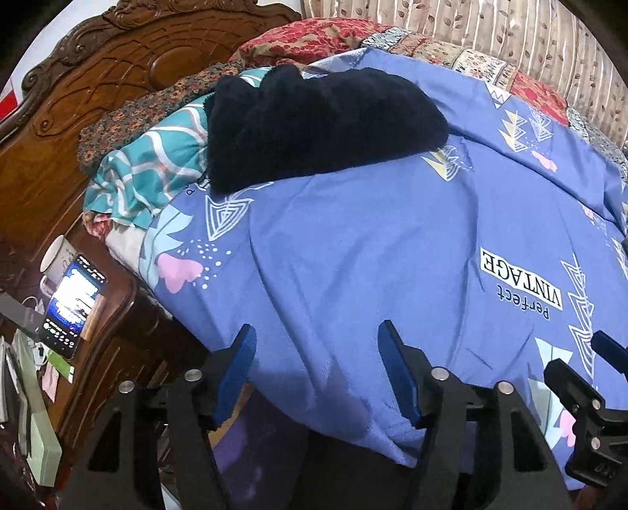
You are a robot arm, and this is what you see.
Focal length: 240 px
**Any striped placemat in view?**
no

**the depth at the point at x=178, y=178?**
about 36.1 cm

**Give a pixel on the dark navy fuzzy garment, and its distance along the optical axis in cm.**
x=314, y=125, 34.9 cm

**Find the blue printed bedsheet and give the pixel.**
x=353, y=255

